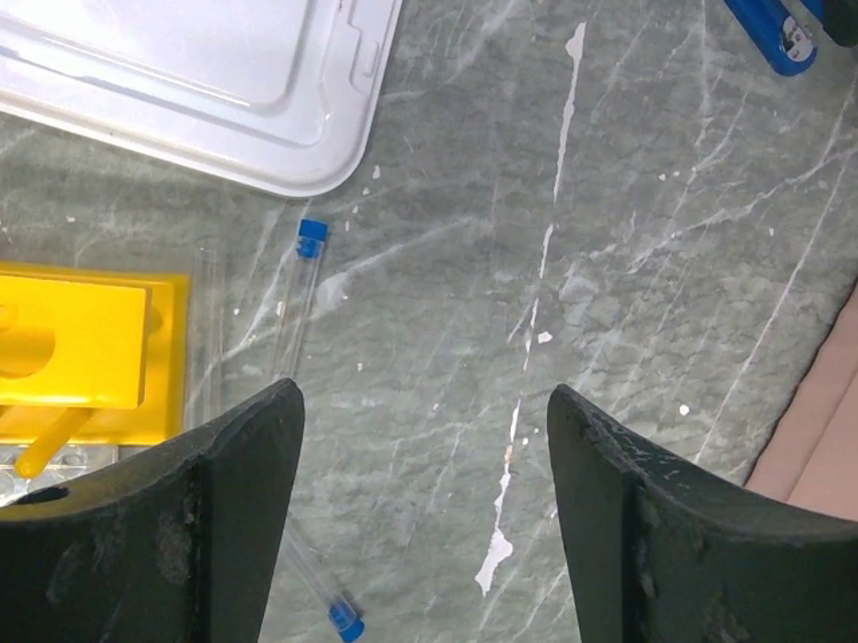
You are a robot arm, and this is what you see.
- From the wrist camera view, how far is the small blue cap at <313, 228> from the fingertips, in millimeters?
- 150 mm.
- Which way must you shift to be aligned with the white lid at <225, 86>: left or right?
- Left.
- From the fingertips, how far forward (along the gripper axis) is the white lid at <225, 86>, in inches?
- 6.2 in.
